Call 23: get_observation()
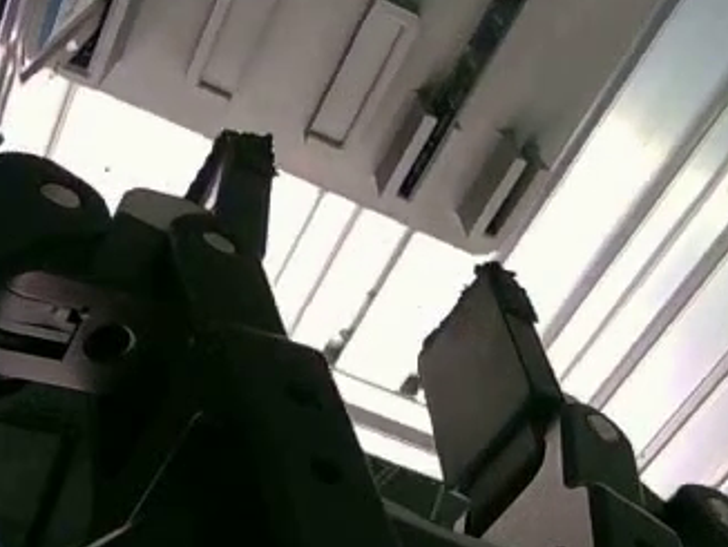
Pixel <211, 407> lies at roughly 0.087 metres from the camera.
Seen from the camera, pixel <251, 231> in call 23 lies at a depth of 0.122 metres.
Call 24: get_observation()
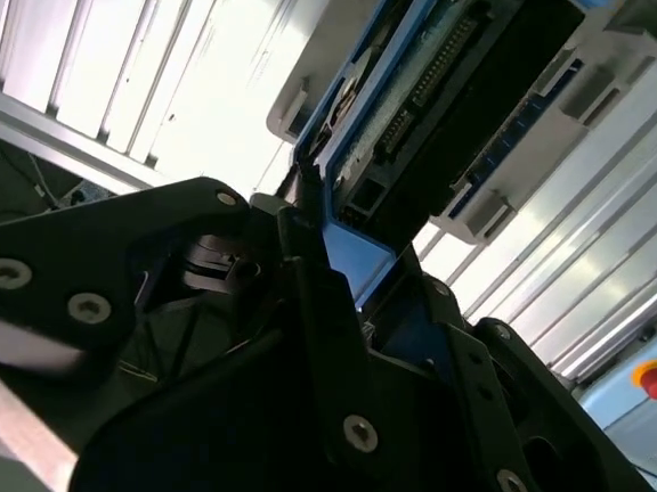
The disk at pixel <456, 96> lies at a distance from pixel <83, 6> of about 0.307 metres.
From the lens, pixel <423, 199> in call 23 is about 0.344 metres away.
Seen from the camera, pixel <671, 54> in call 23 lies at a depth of 0.332 metres.
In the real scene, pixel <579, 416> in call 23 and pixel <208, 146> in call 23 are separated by 0.244 metres, point to point.
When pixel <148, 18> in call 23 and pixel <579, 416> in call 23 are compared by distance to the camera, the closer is pixel <579, 416> in call 23.
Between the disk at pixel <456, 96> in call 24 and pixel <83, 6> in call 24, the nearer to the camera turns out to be the disk at pixel <456, 96> in call 24.
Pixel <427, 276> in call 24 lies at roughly 0.129 metres from the camera.
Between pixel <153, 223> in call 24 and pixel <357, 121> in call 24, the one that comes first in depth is pixel <153, 223> in call 24.
